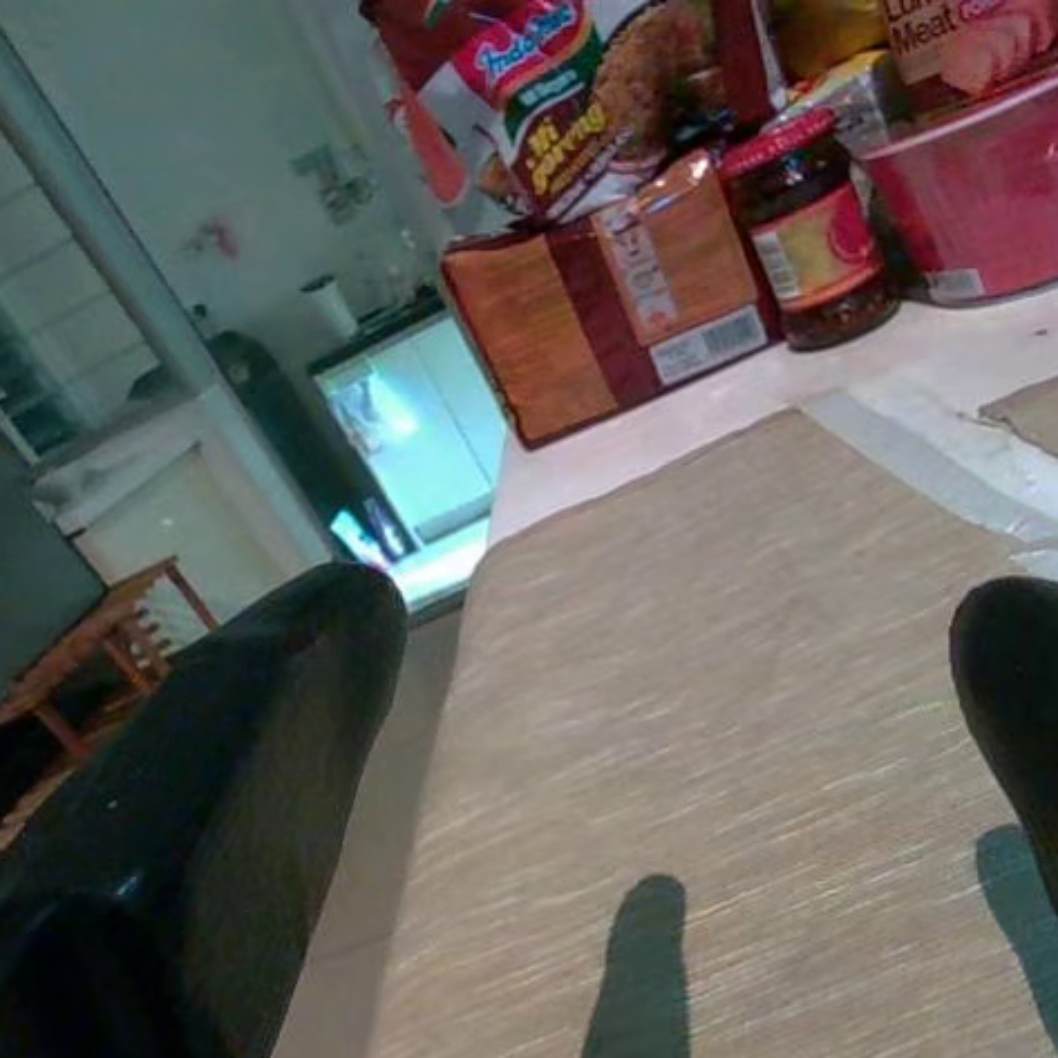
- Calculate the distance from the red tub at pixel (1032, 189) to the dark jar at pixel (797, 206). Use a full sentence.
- The red tub at pixel (1032, 189) and the dark jar at pixel (797, 206) sit about 10.6 cm from each other.
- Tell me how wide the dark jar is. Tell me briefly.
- The dark jar is approximately 5.3 cm in width.
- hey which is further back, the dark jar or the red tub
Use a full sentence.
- Between the dark jar and the red tub, the object deeper in the scene is the dark jar.
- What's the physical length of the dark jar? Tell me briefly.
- Tip to tip, the dark jar measures about 10.8 cm.
